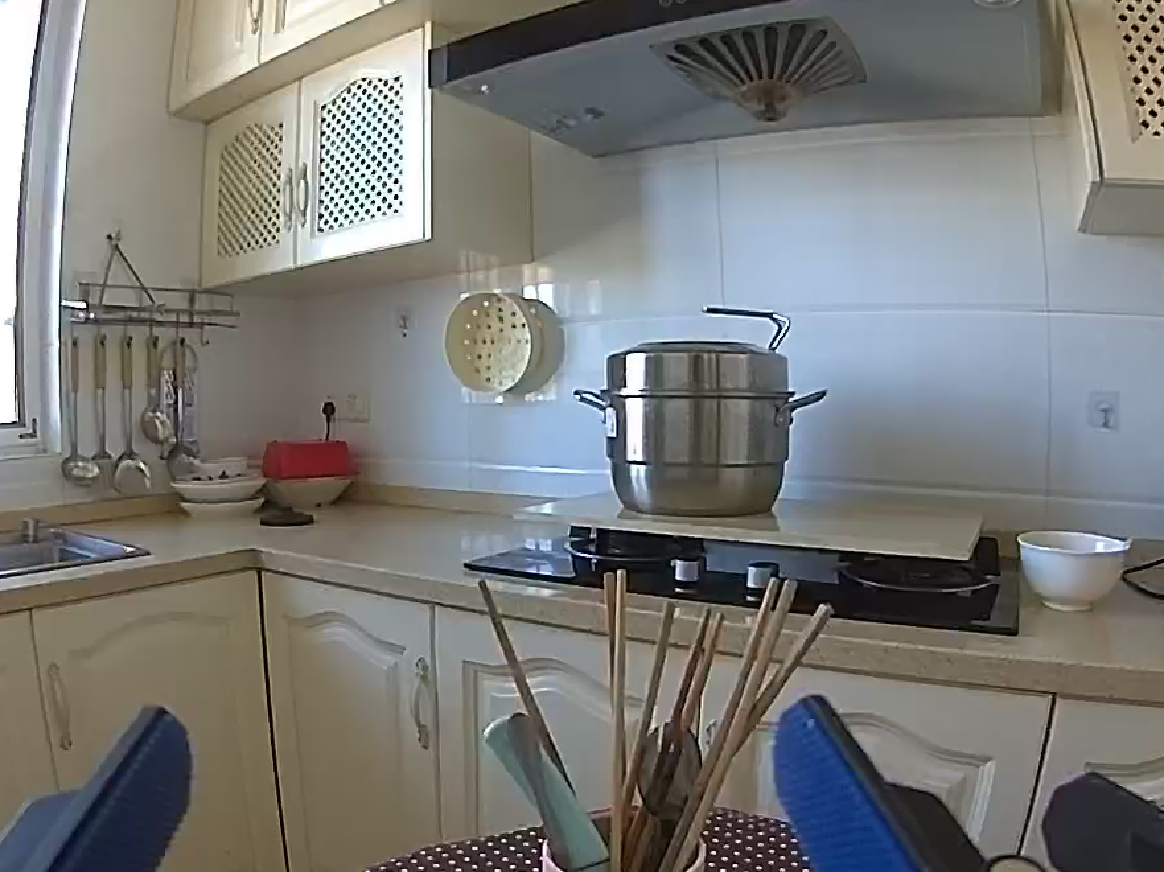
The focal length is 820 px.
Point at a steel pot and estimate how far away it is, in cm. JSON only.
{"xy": [698, 436], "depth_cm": 110.5}
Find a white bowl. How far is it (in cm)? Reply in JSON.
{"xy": [1074, 568], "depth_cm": 75.8}
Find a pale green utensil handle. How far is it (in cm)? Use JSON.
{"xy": [539, 786], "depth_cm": 38.9}
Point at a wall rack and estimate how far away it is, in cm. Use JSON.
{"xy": [155, 316], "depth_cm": 177.7}
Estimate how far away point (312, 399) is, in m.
2.14
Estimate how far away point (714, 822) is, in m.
0.58
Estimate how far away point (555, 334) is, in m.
1.65
